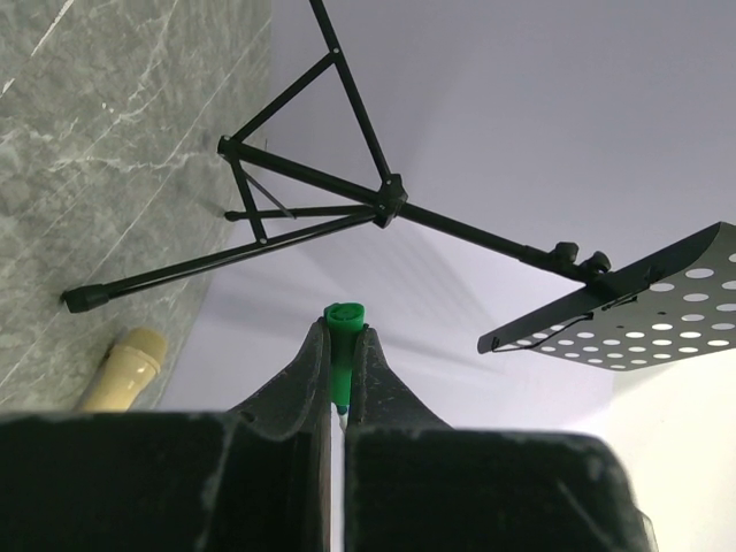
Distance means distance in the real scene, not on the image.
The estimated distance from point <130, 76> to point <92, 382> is 0.277 metres.
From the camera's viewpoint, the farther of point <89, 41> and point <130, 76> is point <130, 76>.
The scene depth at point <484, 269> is 0.993 metres.
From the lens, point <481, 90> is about 0.672 metres away.
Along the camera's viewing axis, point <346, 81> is 0.482 metres out.
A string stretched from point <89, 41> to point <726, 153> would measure 0.815 metres.
